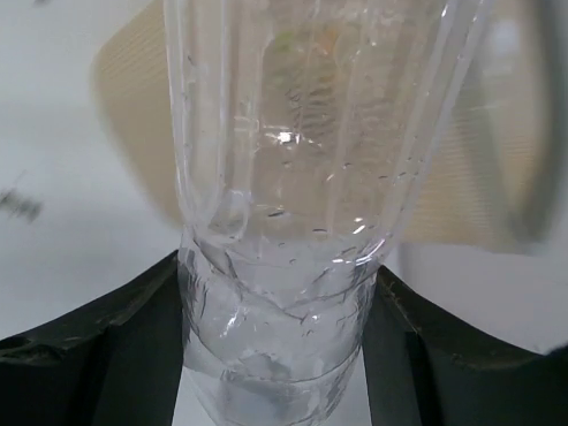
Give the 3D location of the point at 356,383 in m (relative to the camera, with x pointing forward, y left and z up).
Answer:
(0.636, -0.103, -0.242)

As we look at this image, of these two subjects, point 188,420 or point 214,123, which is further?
point 188,420

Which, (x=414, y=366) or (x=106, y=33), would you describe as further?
(x=106, y=33)

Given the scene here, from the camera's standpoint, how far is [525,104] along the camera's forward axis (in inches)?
14.75

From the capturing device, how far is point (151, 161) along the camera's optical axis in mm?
355

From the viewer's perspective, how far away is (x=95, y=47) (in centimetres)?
39.6

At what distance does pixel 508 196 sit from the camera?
0.305m

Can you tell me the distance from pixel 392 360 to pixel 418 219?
0.155 m

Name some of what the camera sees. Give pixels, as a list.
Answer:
- clear bottle [282, 165]
- bin [478, 176]

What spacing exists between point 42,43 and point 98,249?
0.562 feet

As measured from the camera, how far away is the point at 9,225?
333mm

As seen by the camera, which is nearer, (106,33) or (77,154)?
(77,154)

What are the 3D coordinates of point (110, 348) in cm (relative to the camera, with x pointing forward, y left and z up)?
(8.2, 3.1, -2.4)

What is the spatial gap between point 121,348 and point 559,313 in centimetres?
65.5

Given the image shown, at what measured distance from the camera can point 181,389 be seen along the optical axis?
0.428 metres

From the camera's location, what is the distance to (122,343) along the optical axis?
87 mm

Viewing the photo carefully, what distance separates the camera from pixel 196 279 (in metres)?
0.134

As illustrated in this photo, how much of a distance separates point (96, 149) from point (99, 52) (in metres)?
0.084
